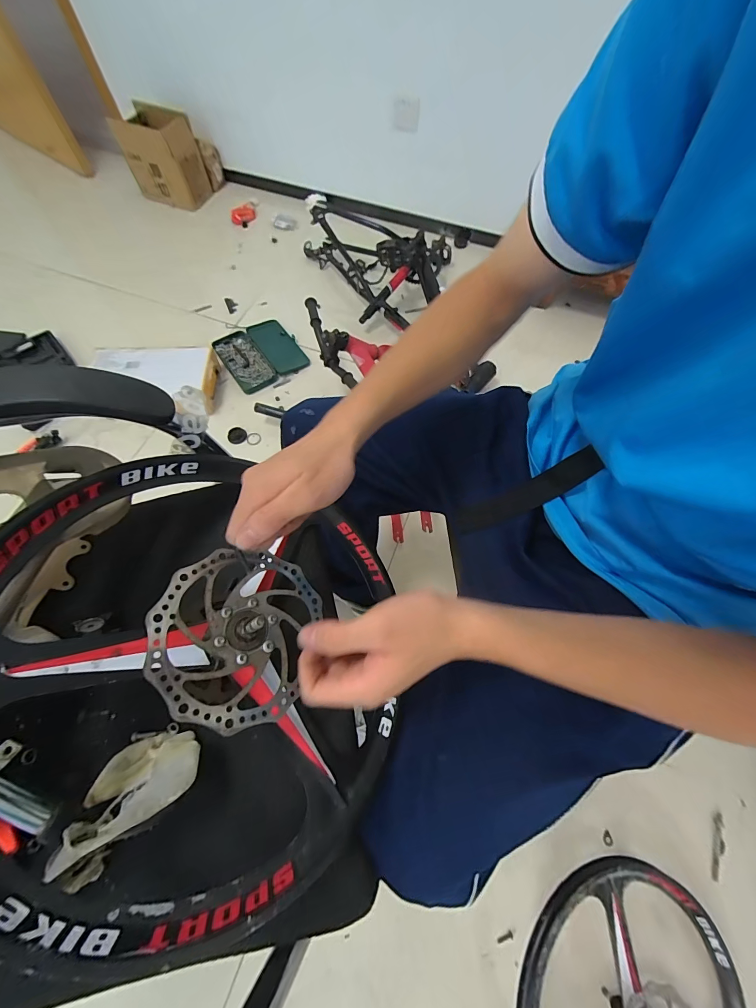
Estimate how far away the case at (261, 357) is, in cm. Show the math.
Endpoints: (227, 370), (294, 338)
True size: about 25.0 cm
Apparent size = sqrt((294 - 227)^2 + (370 - 338)^2) = 74 px
Focal length: about 350 px
Distance = focal length * true size / apparent size = 350 * 25.0 / 74 = 118.2 cm
